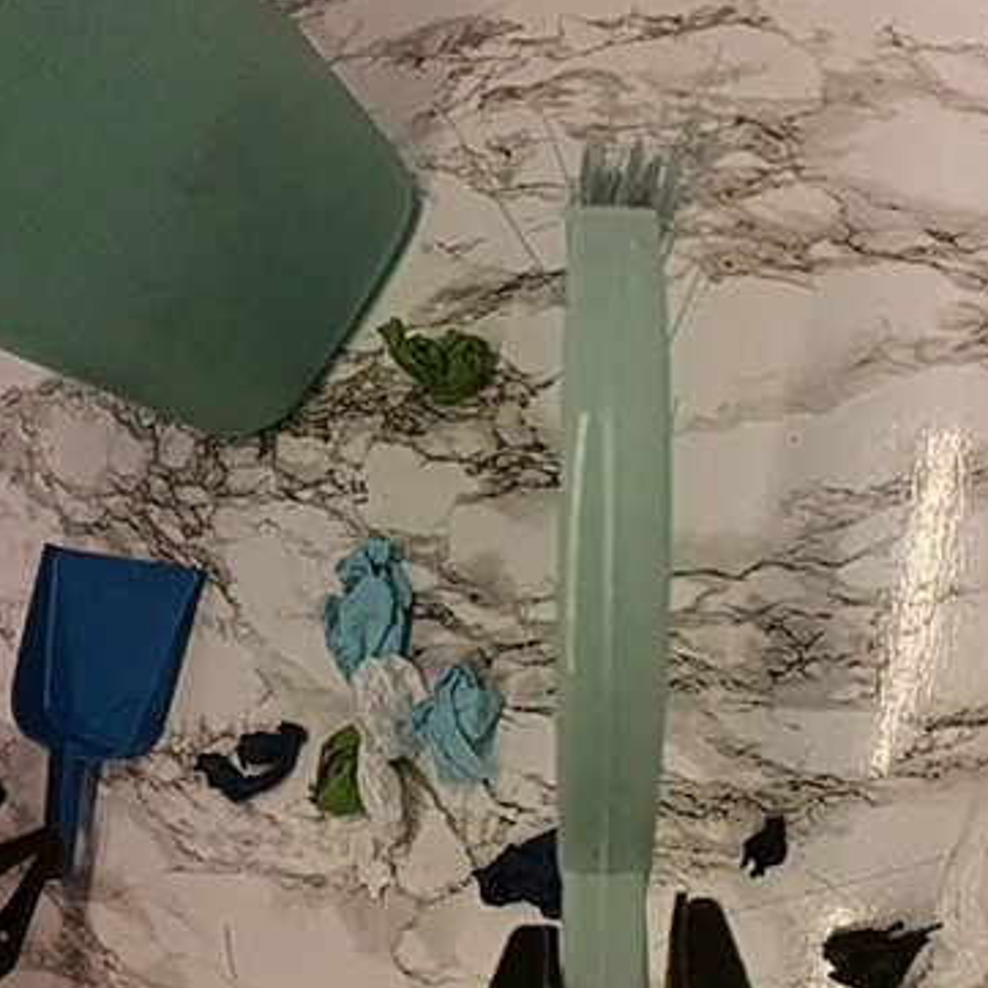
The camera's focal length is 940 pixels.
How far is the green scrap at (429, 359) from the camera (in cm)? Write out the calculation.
Real span ≈ 4.6 cm
Endpoints: (392, 353), (492, 371)
Span in pixels = sqrt((492 - 392)^2 + (371 - 353)^2) = 102 px
Depth = focal length * real span / span in pixels = 940 * 4.6 / 102 = 42.4 cm
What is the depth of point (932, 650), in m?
0.333
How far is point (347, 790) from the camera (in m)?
0.376
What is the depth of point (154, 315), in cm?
35.9
